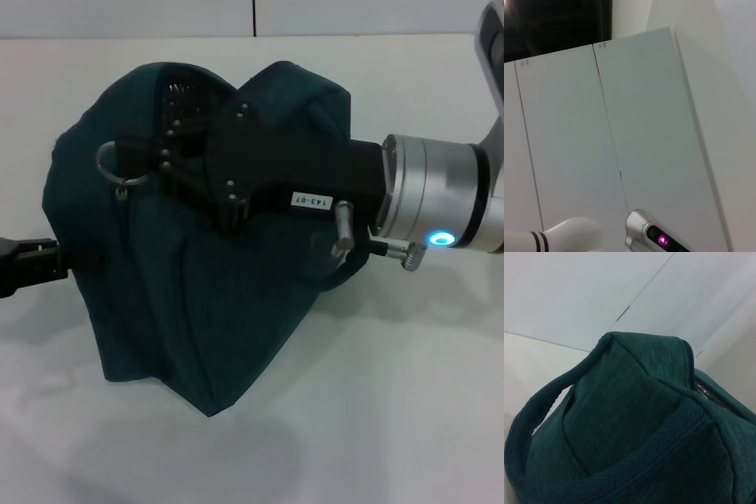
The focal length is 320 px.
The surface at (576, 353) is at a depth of 710 mm.
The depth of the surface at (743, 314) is 1439 mm.
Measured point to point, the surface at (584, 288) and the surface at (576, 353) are 171 mm apart.
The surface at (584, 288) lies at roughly 585 mm from the camera.
